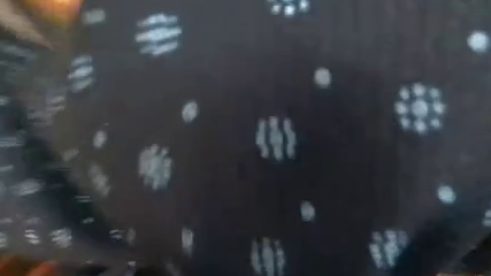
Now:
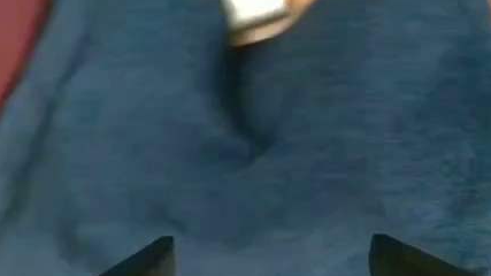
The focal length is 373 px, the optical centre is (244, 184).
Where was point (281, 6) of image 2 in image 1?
out of view
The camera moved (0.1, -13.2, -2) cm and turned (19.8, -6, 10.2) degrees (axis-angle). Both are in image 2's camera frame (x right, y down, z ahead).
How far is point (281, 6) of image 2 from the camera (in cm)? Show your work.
Same point in image 1: out of view, so can't triangulate
Estimated depth ≈ 14.2 cm
